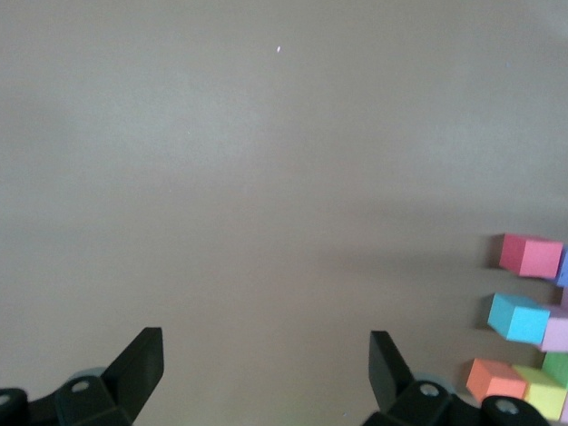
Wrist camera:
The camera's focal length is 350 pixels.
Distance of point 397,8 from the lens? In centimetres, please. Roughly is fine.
I'd estimate 57 cm.
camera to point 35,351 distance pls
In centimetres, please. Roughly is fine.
Estimated at 69 cm.
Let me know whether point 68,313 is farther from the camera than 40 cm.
Yes.
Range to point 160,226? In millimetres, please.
640 mm or so.
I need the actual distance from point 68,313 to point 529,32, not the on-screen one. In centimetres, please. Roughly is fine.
The distance is about 96 cm.
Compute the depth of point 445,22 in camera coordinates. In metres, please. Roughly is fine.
The camera is 0.57 m from point 445,22.
